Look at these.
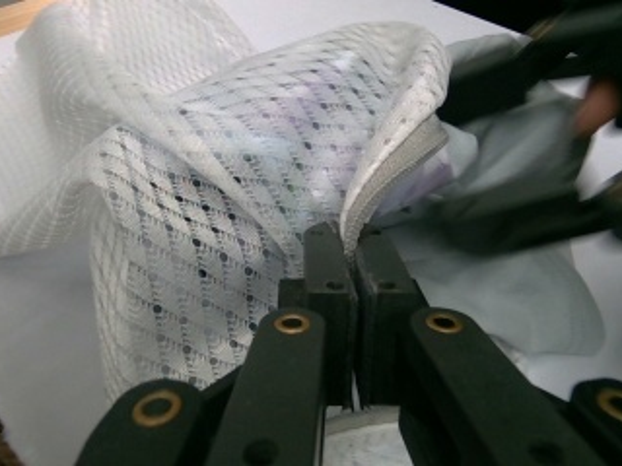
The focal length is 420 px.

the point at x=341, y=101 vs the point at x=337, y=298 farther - The point at x=341, y=101.
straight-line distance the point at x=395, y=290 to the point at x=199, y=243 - 5.4 centimetres.
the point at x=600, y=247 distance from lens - 23.0 centimetres.
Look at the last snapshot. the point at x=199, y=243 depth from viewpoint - 10.6 centimetres.
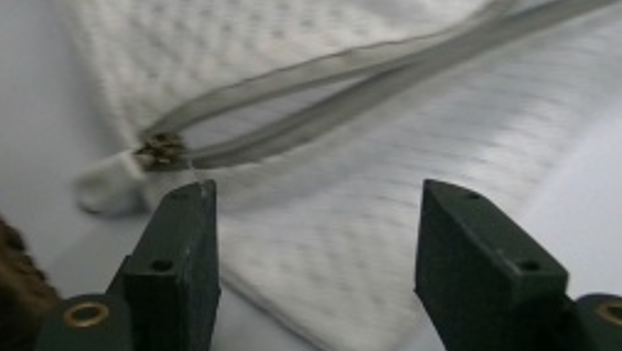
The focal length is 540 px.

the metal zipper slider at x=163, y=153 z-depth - 11.1 centimetres.
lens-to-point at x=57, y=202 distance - 11.9 centimetres.
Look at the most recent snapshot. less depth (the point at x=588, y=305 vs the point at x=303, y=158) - The point at x=588, y=305.
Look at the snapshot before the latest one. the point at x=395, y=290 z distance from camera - 7.5 centimetres.
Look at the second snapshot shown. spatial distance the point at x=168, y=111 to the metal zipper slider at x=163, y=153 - 1.2 centimetres.
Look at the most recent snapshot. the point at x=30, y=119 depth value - 12.9 centimetres.
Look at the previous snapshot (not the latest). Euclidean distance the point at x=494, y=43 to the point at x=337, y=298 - 11.2 centimetres.
